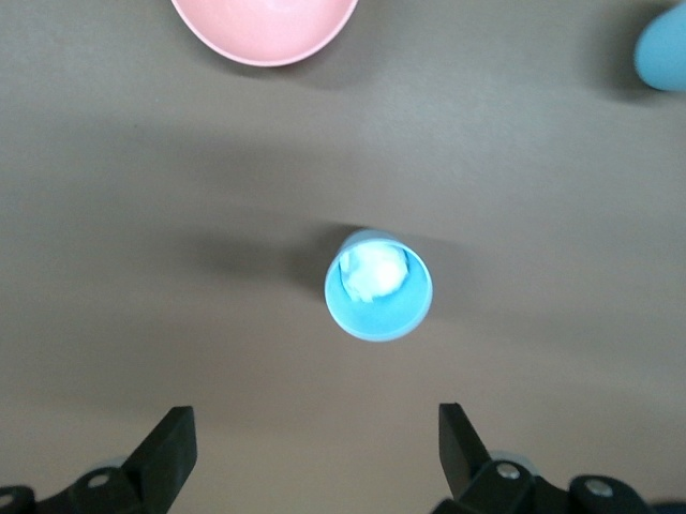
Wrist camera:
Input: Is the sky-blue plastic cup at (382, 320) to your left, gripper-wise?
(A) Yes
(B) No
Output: B
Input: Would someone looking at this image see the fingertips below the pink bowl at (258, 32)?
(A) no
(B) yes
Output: B
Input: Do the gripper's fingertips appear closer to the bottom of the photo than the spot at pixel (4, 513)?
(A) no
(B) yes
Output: A
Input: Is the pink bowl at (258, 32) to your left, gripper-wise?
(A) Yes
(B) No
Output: A
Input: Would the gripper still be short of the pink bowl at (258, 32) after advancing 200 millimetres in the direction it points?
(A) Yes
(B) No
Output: B
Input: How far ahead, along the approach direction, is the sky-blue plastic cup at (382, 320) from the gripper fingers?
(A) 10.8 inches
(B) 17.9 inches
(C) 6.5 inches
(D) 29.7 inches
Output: C
